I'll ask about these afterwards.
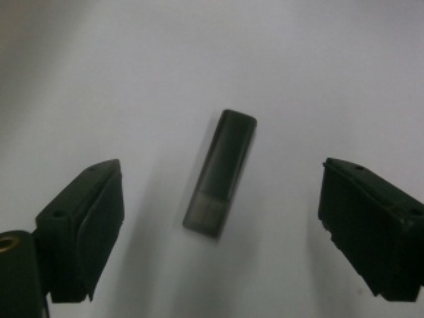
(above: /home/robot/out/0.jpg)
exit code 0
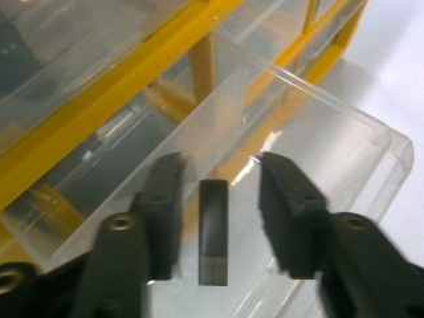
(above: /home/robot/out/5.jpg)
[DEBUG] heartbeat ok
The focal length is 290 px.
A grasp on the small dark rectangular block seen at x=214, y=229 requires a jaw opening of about sixteen millimetres.
